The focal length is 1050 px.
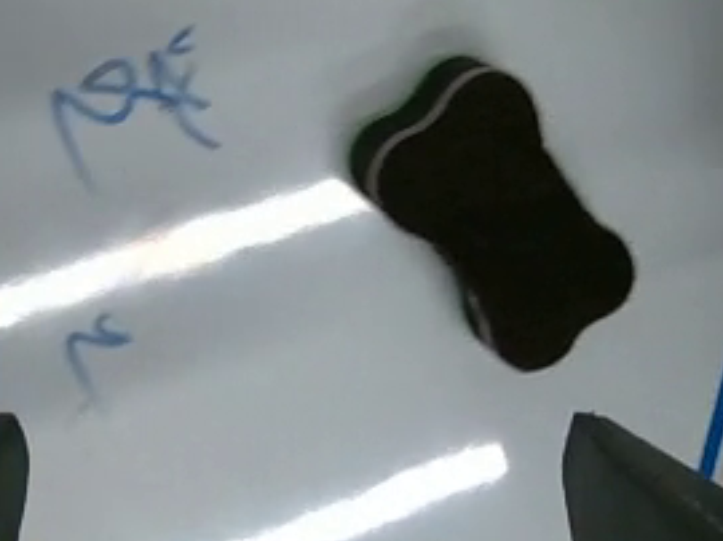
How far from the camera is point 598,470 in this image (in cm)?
13.3

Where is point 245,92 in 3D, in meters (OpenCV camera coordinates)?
(-0.025, -0.037, 0.223)

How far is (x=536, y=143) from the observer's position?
233 mm

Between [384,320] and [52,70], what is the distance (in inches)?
3.81

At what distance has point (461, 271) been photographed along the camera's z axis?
0.789 ft

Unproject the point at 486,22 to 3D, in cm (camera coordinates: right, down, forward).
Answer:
(2.7, -5.5, 23.7)

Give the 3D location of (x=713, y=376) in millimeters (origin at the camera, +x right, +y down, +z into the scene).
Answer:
(100, 30, 302)

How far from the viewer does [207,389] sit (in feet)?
0.804

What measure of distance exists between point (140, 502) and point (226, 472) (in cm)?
2.2

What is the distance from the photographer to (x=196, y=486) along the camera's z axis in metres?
0.253

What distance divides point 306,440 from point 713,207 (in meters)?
0.122

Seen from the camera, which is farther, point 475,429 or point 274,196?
point 475,429

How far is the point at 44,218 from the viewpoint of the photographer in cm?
21.8

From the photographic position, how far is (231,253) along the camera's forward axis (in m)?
0.235

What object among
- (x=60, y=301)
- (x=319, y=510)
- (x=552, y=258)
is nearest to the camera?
(x=60, y=301)

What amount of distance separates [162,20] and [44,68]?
2.5 centimetres

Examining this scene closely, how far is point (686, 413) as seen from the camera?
304mm

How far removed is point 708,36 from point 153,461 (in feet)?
0.550

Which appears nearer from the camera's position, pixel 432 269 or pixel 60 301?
pixel 60 301

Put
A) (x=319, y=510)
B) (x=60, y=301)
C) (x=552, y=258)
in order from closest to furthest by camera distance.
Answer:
1. (x=60, y=301)
2. (x=552, y=258)
3. (x=319, y=510)

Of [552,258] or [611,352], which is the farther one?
[611,352]

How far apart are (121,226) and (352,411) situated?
76 millimetres

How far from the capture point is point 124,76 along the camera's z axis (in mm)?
213
